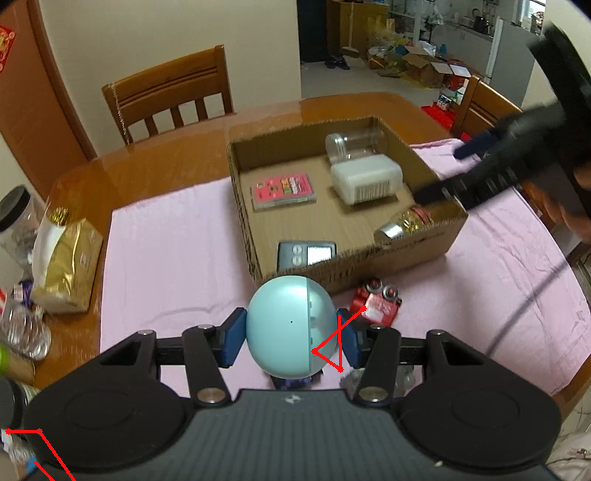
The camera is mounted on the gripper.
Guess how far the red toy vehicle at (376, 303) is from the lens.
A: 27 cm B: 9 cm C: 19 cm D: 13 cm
A
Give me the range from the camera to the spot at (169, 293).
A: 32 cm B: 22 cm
A
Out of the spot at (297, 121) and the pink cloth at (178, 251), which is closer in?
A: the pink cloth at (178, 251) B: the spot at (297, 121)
A
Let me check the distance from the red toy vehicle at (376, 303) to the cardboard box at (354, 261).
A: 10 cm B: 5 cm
B
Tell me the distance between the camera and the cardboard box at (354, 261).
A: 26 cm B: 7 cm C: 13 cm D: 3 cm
A
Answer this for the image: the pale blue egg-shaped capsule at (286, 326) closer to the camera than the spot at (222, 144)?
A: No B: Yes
B
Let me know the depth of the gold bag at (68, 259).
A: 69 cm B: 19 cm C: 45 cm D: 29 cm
D
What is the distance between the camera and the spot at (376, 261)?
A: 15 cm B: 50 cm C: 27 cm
C
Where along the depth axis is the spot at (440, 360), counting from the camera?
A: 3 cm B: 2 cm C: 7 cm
C
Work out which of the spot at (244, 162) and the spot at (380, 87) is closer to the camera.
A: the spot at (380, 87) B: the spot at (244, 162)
B
